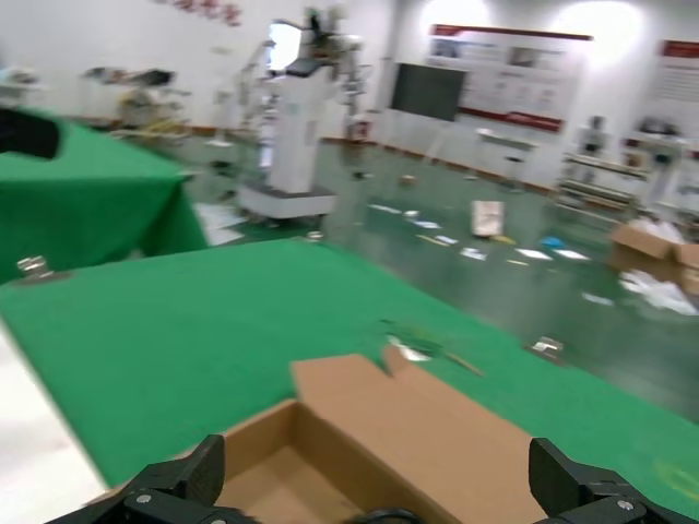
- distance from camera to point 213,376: 48 centimetres
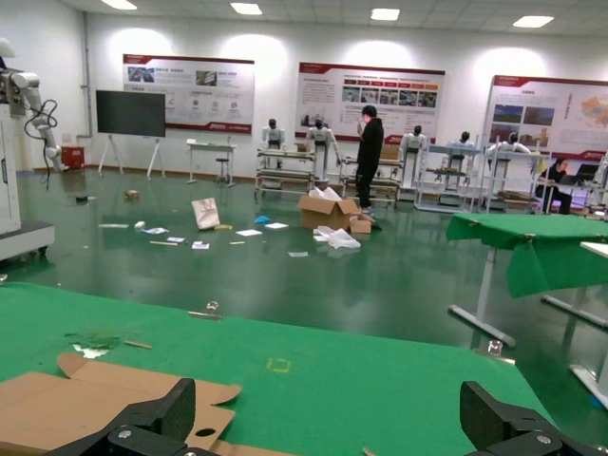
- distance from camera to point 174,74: 638 centimetres
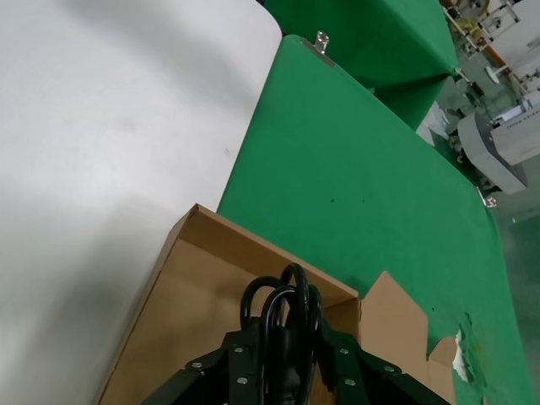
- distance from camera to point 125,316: 24 centimetres
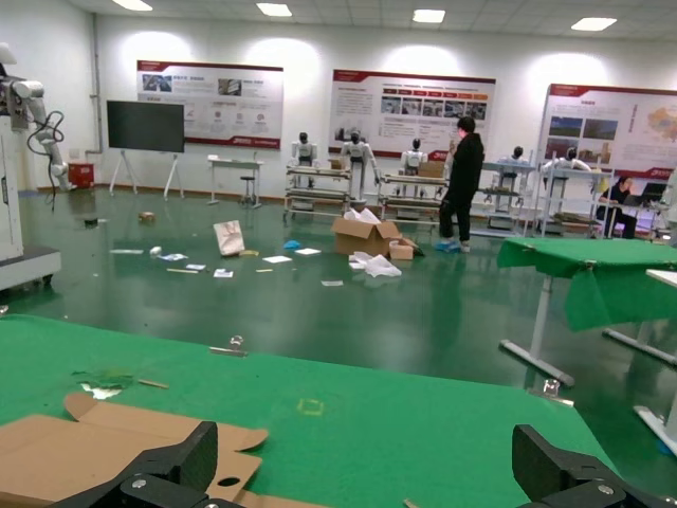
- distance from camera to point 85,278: 318 centimetres
